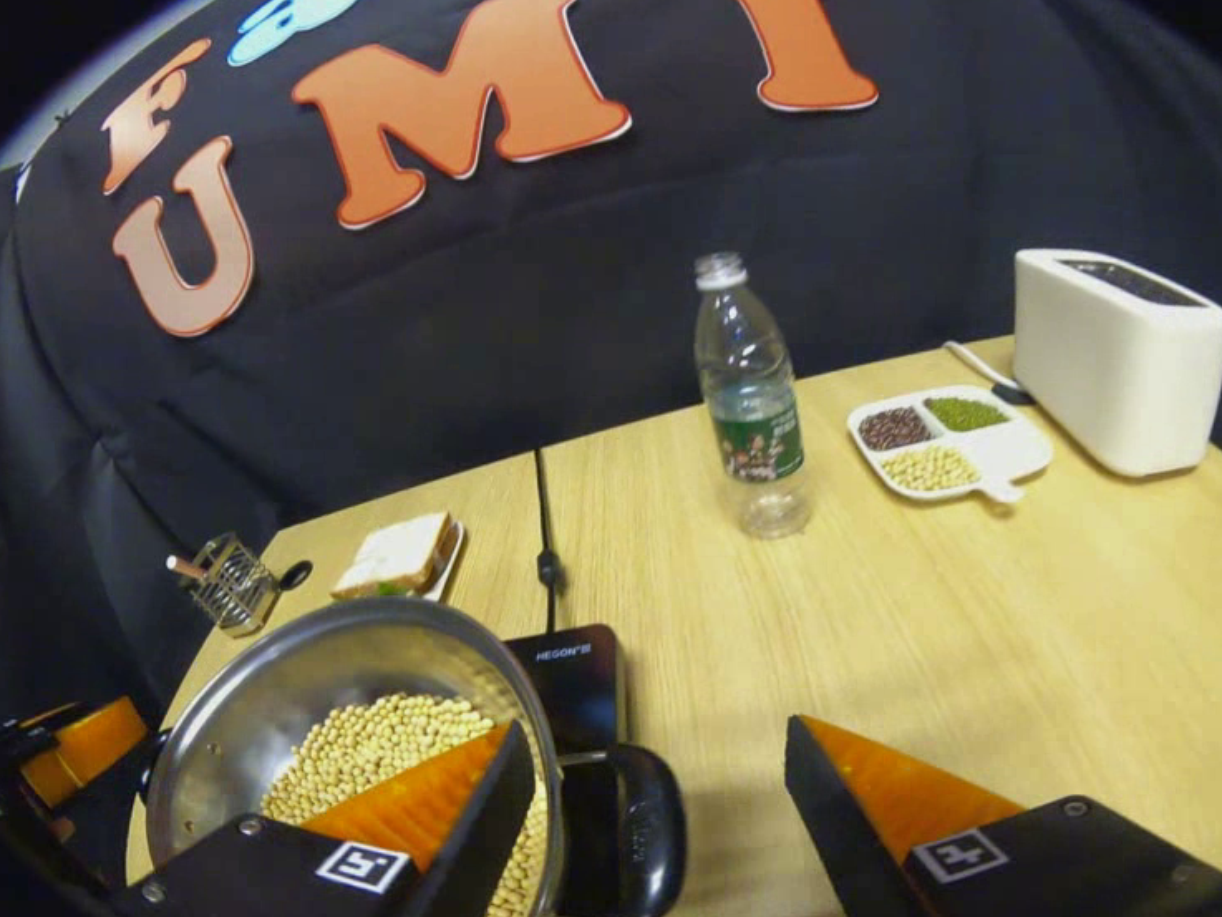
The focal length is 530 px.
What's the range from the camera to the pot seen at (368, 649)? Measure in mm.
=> about 244 mm
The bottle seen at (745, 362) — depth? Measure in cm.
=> about 30.1 cm
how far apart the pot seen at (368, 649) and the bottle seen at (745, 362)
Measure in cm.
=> about 28.2 cm
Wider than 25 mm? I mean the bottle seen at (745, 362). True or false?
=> true
